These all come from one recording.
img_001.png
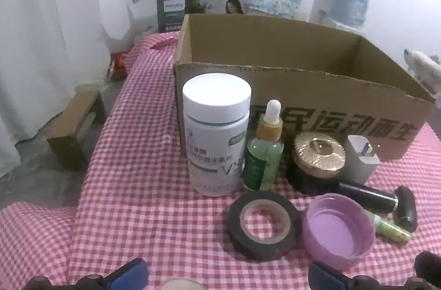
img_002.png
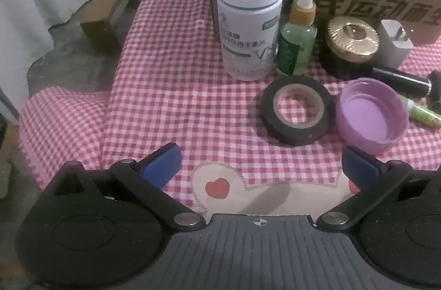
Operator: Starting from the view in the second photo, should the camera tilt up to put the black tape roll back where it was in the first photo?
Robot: yes
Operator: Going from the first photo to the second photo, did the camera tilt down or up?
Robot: down
